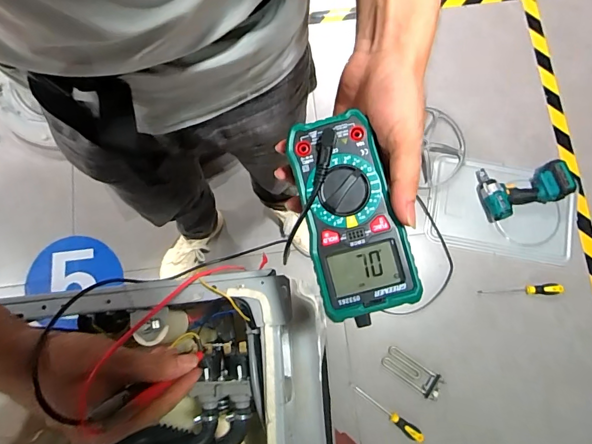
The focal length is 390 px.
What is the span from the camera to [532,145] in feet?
3.873

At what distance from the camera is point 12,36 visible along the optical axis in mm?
271

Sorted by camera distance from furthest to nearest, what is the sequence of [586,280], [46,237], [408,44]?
1. [46,237]
2. [586,280]
3. [408,44]

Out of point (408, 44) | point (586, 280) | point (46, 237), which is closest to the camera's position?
point (408, 44)

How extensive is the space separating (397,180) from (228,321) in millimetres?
291

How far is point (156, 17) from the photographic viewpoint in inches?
9.62

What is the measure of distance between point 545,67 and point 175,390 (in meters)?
1.409

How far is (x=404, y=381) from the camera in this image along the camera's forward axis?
1081 mm

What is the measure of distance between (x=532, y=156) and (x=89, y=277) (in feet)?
4.598

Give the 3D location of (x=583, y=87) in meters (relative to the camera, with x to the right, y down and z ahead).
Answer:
(1.042, -0.489, 1.353)

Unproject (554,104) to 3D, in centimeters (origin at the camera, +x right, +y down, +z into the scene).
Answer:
(82.8, -37.8, 119.9)

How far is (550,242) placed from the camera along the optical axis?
1131 millimetres

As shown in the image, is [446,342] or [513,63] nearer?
[446,342]

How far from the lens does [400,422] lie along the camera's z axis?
41.54 inches

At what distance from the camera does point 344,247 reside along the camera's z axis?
0.844 feet

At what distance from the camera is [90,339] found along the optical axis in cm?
28.6

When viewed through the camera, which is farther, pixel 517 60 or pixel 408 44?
pixel 517 60

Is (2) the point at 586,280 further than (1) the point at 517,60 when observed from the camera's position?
No

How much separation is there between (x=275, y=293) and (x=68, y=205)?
1.113m

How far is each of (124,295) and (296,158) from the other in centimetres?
22.0

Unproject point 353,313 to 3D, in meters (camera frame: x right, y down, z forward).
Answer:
(0.038, 0.060, 0.251)

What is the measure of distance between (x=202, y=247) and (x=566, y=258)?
1.066m

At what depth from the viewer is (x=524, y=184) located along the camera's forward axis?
45.23 inches
